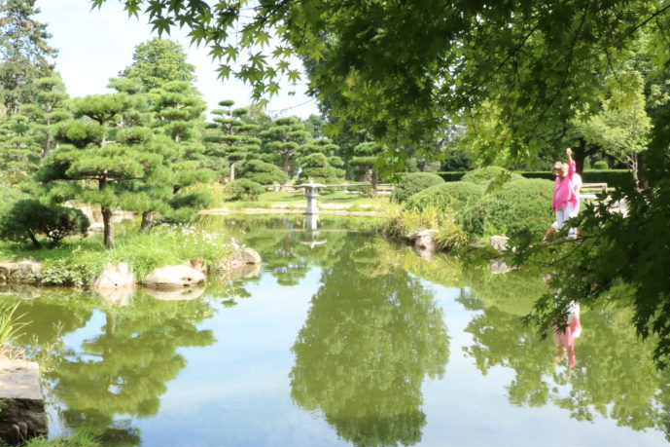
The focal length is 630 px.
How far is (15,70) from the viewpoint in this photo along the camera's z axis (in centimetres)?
3753

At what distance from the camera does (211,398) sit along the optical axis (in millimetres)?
5013

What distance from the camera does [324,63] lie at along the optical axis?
8.78ft

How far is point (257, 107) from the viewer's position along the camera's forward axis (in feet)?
10.4

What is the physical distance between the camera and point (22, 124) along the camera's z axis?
22.2 m

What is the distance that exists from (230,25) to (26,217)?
8948mm

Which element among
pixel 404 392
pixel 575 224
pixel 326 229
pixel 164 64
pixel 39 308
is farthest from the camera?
pixel 164 64

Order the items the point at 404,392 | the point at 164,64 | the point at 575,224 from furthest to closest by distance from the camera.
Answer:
the point at 164,64, the point at 404,392, the point at 575,224

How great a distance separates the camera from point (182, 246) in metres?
10.7

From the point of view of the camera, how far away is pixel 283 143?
32259 millimetres

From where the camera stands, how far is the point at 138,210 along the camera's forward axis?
11.1 meters

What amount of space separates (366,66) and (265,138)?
105ft

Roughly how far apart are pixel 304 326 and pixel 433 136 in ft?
14.9

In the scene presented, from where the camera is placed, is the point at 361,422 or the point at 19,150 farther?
the point at 19,150

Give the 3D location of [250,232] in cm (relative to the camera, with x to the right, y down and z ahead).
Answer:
(-234, 23, 1746)

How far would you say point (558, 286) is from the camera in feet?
8.30

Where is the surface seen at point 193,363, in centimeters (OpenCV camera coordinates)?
(-132, 129, 588)

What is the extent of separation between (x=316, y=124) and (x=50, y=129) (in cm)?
3757

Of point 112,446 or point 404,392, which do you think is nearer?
point 112,446

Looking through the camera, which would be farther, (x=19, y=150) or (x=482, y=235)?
(x=19, y=150)

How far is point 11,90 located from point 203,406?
39.1 metres

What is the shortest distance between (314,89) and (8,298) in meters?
7.10

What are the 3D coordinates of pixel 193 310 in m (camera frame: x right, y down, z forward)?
(-1.79, 1.09, 8.03)
